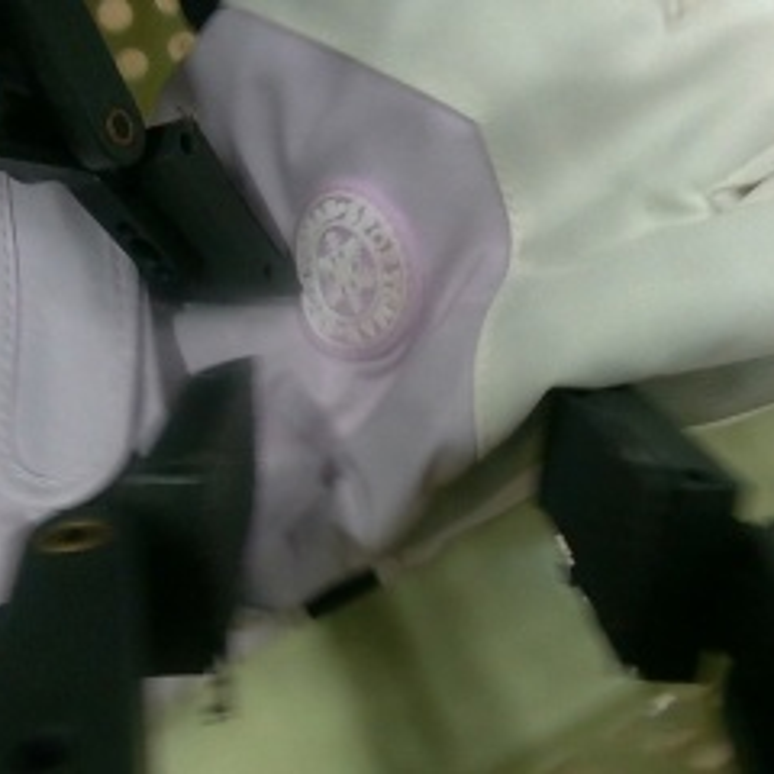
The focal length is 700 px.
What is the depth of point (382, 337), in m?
0.11
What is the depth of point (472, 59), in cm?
10.6
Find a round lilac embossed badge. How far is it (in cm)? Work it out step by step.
Position in the image: (359, 278)
Endpoints: (344, 188), (368, 357)
Apparent span = √((368 − 344)² + (357 − 188)²) = 171 px
Physical span ≈ 2.7 cm
Distance = focal length × physical span / apparent span = 700 × 2.7 / 171 = 11.1 cm
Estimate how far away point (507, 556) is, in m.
0.16
